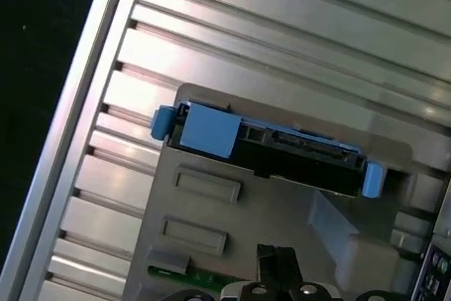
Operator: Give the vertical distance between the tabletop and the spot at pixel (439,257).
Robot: 3.3 cm
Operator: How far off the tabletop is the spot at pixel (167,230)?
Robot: 1.5 cm
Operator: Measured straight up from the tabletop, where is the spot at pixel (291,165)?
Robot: 15.8 cm
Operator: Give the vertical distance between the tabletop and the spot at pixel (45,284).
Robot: 0.0 cm
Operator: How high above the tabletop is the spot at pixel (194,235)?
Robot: 1.5 cm
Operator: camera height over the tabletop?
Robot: 35.3 cm
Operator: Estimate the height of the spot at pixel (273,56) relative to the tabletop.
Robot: 0.0 cm
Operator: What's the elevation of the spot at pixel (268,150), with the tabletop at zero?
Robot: 15.8 cm
